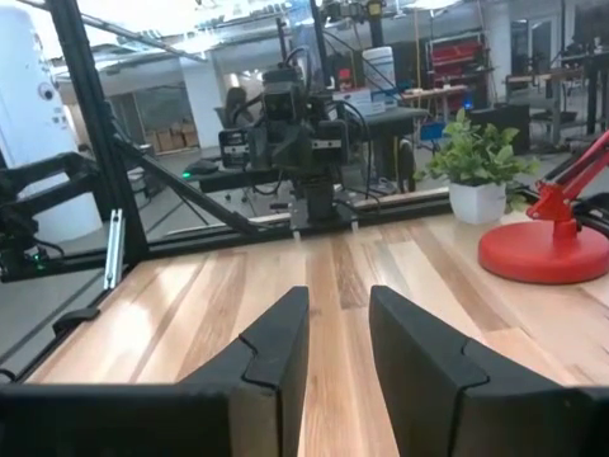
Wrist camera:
**Is point (471, 46) nearer to the camera than point (288, 363), or the other way round?**
Point (288, 363)

**Find which of point (307, 230) and point (434, 43) lies farther from the camera.**
Point (434, 43)

**Seen from the camera, which is farther off, point (425, 24) or point (468, 127)?**
Point (425, 24)

**Find the distance between point (430, 234) and the camera. In centimeters, please. A rough figure will do.**
67 centimetres

